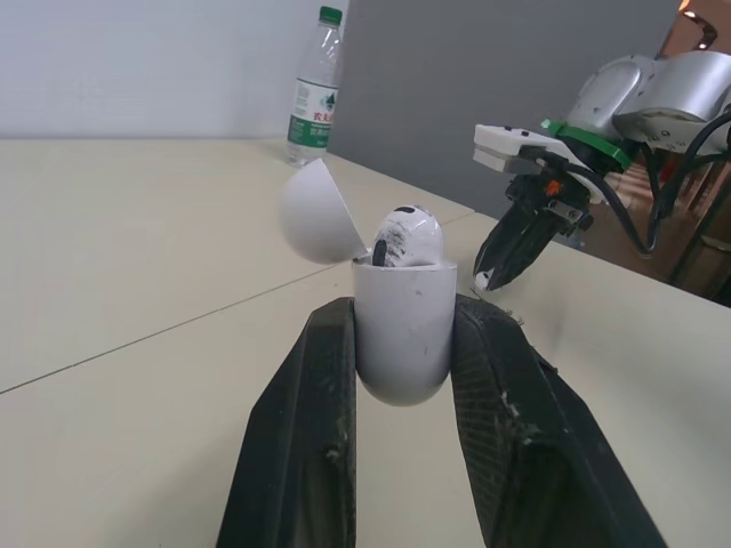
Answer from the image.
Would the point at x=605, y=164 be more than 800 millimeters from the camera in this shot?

No.

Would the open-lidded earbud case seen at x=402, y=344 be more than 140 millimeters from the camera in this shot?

No.

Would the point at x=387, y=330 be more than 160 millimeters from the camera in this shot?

No.

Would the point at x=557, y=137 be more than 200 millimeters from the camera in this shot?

Yes.

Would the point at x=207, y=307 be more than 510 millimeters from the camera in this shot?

No.

